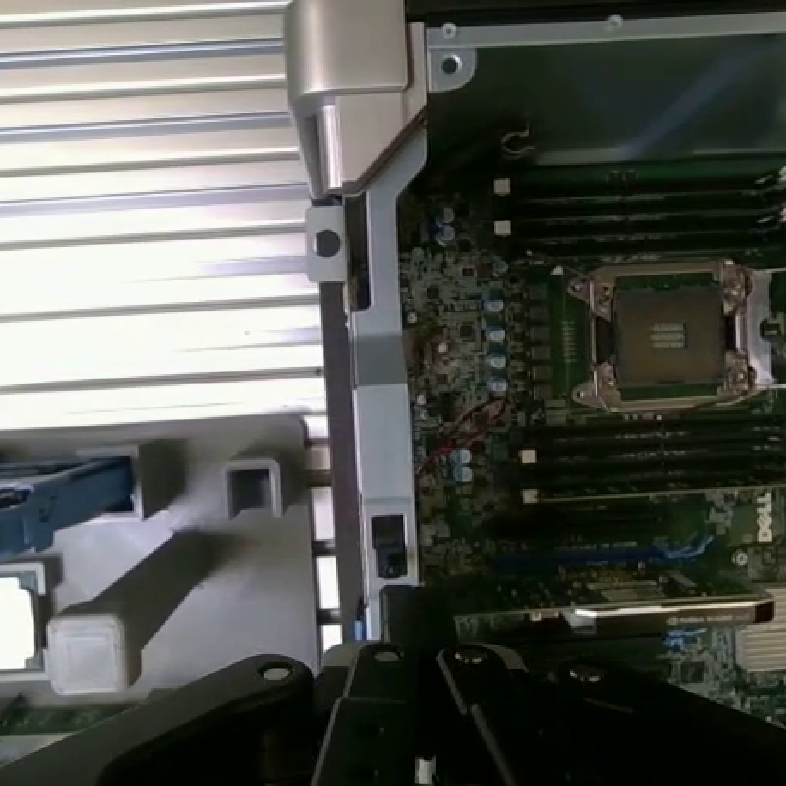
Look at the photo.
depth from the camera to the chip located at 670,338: 13.9 inches
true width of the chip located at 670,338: 2.3 inches
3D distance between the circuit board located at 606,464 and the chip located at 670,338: 2.9 inches
